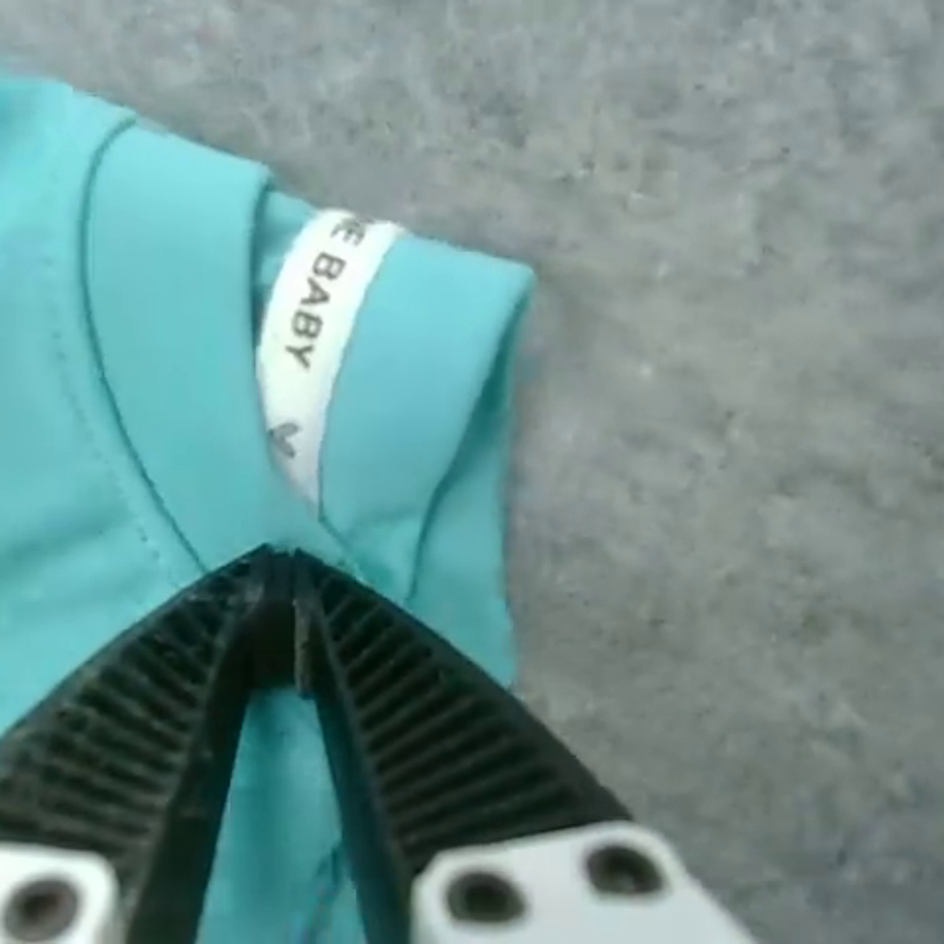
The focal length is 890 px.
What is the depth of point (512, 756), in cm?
9.3
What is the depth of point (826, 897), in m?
0.130
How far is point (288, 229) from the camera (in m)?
0.117
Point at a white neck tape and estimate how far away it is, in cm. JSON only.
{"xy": [317, 337], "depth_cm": 11.7}
